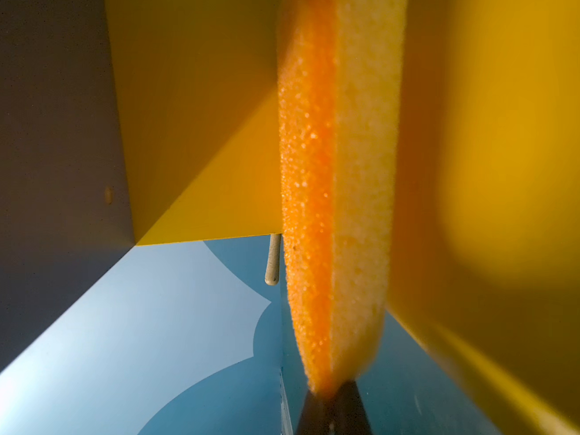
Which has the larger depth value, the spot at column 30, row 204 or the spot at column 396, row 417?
the spot at column 396, row 417
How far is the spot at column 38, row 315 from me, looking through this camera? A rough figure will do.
11 cm
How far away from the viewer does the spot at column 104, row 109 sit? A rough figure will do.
17 cm
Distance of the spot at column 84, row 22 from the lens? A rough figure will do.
15 cm
